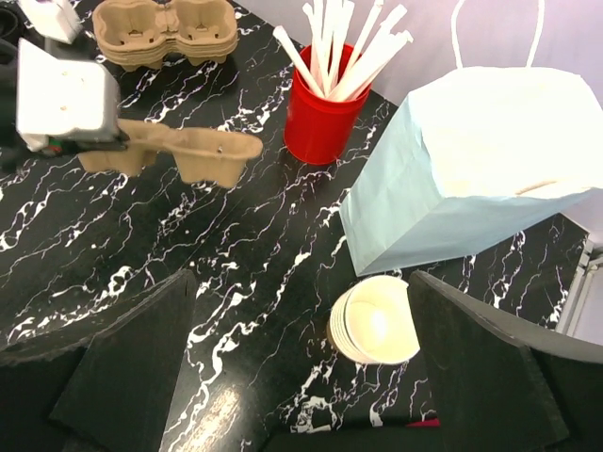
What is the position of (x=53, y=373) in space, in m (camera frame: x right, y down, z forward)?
(-0.045, 0.026, 0.065)

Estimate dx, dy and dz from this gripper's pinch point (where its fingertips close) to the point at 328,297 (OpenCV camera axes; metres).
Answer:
(0.035, 0.077, 0.382)

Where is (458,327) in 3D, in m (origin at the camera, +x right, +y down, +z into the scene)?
(0.043, 0.027, 0.102)

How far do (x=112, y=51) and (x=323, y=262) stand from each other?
446 millimetres

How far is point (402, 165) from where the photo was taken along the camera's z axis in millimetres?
358

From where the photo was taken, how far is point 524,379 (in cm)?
7.1

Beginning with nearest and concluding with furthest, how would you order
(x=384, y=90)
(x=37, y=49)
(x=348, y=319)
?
(x=37, y=49) → (x=348, y=319) → (x=384, y=90)

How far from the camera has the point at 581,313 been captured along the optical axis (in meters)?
0.589

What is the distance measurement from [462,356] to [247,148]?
1.061 feet

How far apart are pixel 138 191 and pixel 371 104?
423 millimetres

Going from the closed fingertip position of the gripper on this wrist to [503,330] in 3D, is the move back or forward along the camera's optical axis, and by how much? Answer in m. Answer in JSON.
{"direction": "back", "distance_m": 0.064}

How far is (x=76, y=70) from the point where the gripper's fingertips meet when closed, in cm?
18.1

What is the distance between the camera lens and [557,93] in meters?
0.389

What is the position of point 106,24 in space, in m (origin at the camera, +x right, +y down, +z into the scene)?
(-0.309, -0.321, 0.569)

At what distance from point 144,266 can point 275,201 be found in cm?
20.9

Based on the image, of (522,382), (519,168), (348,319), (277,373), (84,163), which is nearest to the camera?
(522,382)

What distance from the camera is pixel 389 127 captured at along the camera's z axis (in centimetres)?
37.8

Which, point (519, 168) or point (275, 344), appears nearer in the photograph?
point (519, 168)

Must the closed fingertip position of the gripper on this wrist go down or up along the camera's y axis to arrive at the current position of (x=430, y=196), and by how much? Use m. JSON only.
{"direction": "up", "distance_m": 0.049}

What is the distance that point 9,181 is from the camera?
52.0cm

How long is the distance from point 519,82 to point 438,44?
202mm

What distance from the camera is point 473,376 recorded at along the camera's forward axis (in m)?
0.094

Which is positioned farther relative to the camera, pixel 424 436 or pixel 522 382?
pixel 424 436

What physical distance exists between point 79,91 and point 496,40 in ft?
1.662

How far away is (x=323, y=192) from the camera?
58.9 cm

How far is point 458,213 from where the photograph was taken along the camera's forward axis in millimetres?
338

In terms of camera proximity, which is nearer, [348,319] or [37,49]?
[37,49]
